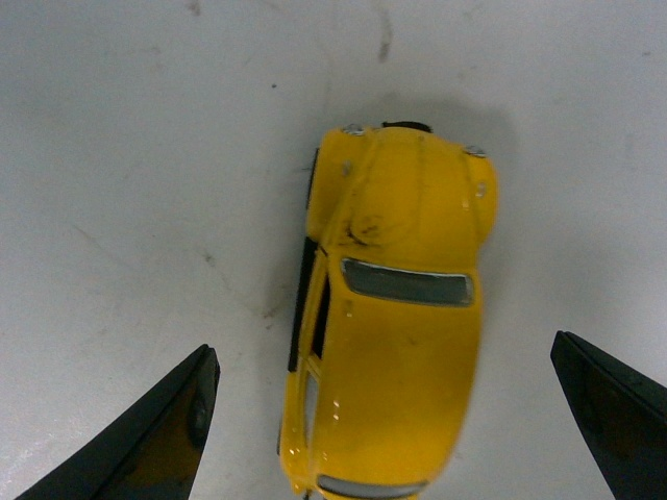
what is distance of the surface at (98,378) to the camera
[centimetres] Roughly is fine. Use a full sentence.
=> The estimated depth of the surface at (98,378) from the camera is 12 centimetres.
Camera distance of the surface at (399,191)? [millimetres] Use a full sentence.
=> The distance between the lens and the surface at (399,191) is 92 millimetres.
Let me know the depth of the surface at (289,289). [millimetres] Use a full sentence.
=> The camera sees the surface at (289,289) at a depth of 120 millimetres.
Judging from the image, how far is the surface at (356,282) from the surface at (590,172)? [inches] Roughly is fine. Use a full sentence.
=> The Euclidean distance from the surface at (356,282) to the surface at (590,172) measures 4 inches.
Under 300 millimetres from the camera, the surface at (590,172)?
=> yep
